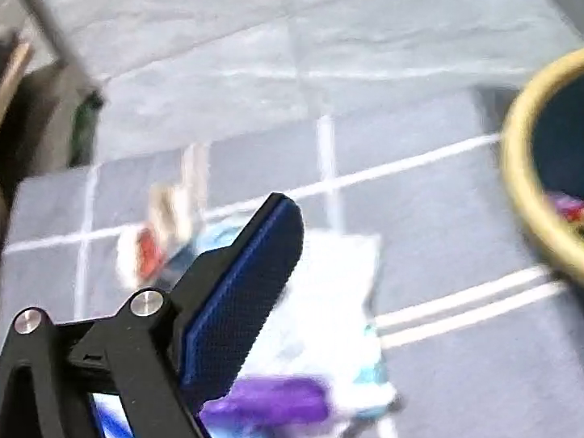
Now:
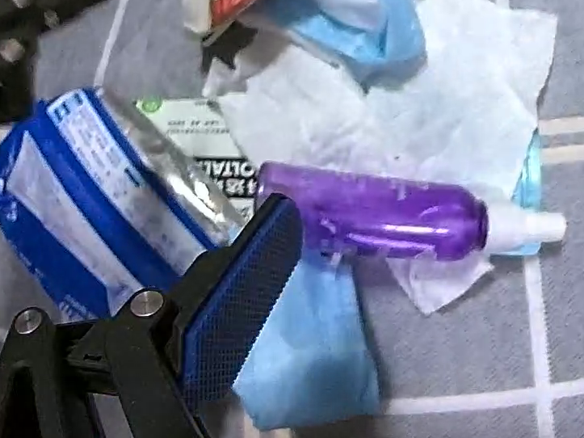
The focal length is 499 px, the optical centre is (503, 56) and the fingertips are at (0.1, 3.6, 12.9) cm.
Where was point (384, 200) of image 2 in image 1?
[262, 392]
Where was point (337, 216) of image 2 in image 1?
[241, 404]
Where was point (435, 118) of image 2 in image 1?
[297, 329]
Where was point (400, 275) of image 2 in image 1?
[295, 435]
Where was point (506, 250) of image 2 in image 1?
[360, 413]
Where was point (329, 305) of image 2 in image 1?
out of view
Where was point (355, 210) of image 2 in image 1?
[246, 400]
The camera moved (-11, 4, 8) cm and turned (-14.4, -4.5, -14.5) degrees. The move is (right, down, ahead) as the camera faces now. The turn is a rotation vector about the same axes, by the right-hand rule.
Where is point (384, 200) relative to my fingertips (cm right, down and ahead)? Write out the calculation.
In image 1: (262, 392)
Lens distortion: too large to triangulate
Estimated depth ≈ 17.5 cm
Right of the camera ≈ -4.4 cm
Down from the camera ≈ 5.3 cm
From the fingertips = (right, down, depth) - fingertips = (-4.4, 5.3, 17.5) - (0.1, 3.6, 12.9) = (-4.5, 1.7, 4.6) cm
Is that point where the fingertips would close? no
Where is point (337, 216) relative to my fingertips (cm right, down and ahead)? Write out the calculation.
In image 1: (241, 404)
Lens distortion: too large to triangulate
Estimated depth ≈ 16.8 cm
Right of the camera ≈ -6.1 cm
Down from the camera ≈ 5.8 cm
From the fingertips = (right, down, depth) - fingertips = (-6.1, 5.8, 16.8) - (0.1, 3.6, 12.9) = (-6.2, 2.2, 3.9) cm
Is that point where the fingertips would close? no
